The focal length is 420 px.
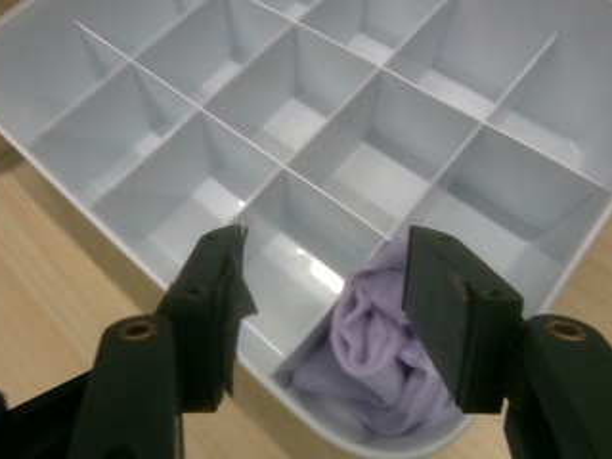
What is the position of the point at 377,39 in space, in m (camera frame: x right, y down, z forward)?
(0.052, -0.139, 0.306)

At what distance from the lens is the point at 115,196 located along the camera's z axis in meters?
0.213

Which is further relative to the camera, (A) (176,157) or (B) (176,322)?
(A) (176,157)

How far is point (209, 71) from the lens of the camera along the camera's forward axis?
30.0 cm

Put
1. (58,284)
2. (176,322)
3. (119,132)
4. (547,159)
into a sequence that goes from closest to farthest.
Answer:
(176,322), (547,159), (58,284), (119,132)

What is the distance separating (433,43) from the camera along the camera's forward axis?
0.266m

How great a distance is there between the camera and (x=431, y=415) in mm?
169

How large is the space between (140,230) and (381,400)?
16.4cm

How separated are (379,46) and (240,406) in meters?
0.257

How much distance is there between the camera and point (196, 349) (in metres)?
0.071

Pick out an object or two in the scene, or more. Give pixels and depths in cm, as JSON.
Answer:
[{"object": "crumpled lilac cloth", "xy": [379, 360], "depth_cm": 16.5}]

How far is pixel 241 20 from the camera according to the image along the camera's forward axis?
27.8cm

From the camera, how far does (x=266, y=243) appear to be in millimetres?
245

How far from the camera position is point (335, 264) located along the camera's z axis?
9.40 inches

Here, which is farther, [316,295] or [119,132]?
[119,132]

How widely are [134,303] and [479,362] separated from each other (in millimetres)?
212

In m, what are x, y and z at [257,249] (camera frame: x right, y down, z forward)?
(-0.028, 0.012, 0.240)

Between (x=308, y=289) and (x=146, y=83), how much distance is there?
16.2 cm
